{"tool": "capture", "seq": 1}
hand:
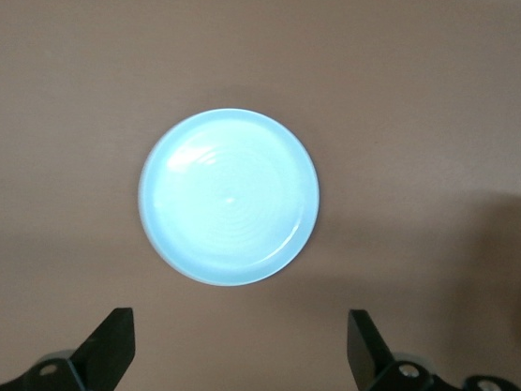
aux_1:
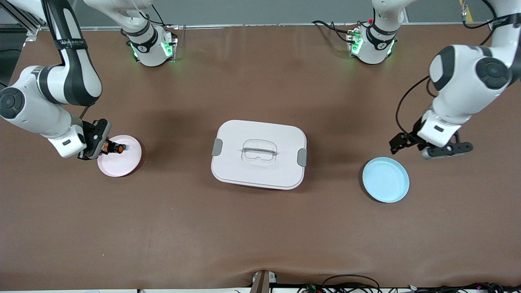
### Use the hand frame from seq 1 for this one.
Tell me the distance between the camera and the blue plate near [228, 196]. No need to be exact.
40 cm

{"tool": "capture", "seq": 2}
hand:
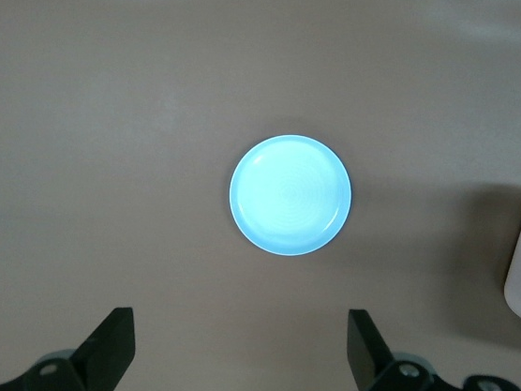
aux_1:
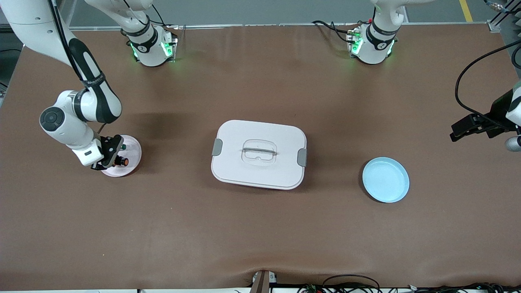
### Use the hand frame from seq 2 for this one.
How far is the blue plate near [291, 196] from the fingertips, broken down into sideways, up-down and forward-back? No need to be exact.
Right 5 cm, up 2 cm, forward 41 cm

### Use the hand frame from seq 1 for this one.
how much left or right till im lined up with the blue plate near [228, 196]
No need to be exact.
Left 3 cm

